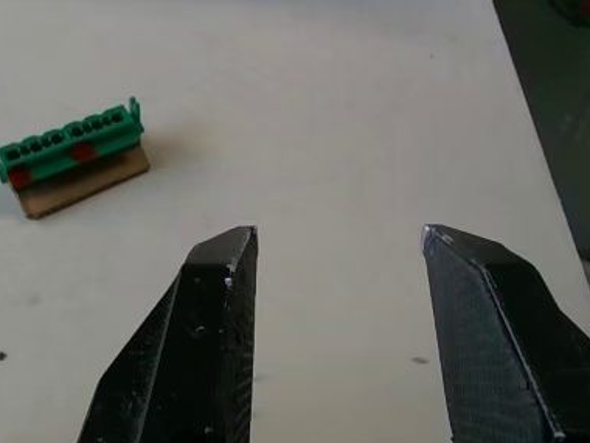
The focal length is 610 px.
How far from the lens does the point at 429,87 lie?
10.31 inches

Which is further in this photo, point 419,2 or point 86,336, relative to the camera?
point 419,2

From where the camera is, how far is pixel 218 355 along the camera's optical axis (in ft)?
0.22

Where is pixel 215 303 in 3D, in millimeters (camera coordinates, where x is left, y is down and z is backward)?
(10, 10, -73)

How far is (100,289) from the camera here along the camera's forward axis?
0.606 feet

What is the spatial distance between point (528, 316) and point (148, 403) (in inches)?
1.71

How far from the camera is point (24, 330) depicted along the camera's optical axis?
17.3 centimetres

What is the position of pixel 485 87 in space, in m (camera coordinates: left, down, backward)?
(-0.084, -0.059, -0.270)

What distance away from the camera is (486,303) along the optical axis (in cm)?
7.4

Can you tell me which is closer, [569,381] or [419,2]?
[569,381]

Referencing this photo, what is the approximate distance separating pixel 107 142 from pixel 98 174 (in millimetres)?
12

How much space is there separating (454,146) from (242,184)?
0.09 m

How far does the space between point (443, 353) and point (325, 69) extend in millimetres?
183

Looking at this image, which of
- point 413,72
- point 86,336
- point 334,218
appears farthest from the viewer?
point 413,72

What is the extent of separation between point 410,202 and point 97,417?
174 mm

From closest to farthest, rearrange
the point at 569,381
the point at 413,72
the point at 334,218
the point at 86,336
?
the point at 569,381, the point at 86,336, the point at 334,218, the point at 413,72

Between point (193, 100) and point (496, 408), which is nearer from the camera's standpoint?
point (496, 408)

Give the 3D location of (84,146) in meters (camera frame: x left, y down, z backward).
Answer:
(0.068, -0.024, -0.194)

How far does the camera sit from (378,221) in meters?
0.22

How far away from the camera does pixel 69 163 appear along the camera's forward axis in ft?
0.63

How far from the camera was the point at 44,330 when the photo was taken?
6.86 inches

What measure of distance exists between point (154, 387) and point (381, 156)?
18.1cm

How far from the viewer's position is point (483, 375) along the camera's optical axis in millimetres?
75
